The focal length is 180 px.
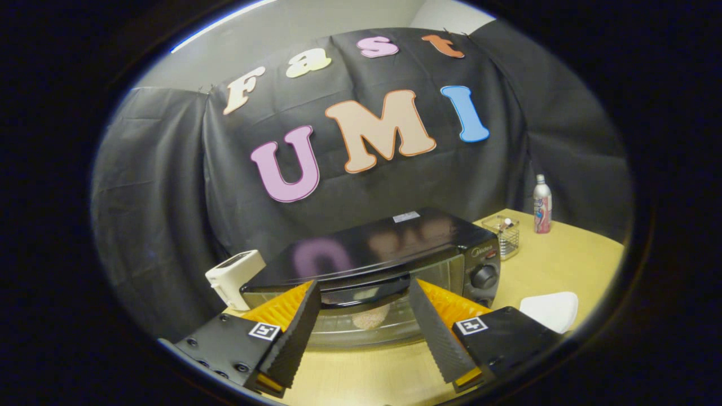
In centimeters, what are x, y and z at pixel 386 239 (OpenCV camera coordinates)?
(2.9, 4.7, 25.2)

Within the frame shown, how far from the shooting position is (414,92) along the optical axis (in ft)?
1.803

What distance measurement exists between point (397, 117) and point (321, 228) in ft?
1.820

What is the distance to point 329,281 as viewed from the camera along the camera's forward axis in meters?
0.173

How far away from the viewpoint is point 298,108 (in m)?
0.590

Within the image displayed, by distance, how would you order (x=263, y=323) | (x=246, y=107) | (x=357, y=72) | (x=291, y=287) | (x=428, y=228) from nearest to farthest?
1. (x=263, y=323)
2. (x=291, y=287)
3. (x=428, y=228)
4. (x=357, y=72)
5. (x=246, y=107)

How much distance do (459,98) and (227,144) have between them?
1053mm

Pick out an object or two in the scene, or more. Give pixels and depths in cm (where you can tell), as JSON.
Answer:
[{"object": "clear wire-frame holder", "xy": [503, 236]}, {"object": "dark door handle", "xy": [366, 294]}, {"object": "table", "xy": [564, 265]}, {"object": "black toaster oven", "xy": [389, 242], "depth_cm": 23.9}, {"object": "slim bottle", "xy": [542, 204]}]

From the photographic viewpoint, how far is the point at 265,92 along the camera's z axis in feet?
1.913

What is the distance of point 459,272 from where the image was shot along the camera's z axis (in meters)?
0.171

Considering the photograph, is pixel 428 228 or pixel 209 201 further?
pixel 209 201

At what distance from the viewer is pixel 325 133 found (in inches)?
23.66

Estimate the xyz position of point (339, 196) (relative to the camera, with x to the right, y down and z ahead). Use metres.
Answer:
(-0.090, -0.058, 0.653)

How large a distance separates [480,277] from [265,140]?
2.699 ft

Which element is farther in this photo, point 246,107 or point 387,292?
point 246,107

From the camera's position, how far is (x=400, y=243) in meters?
0.224

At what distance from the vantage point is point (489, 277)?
0.519 ft

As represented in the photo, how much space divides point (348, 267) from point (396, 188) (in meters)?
0.490
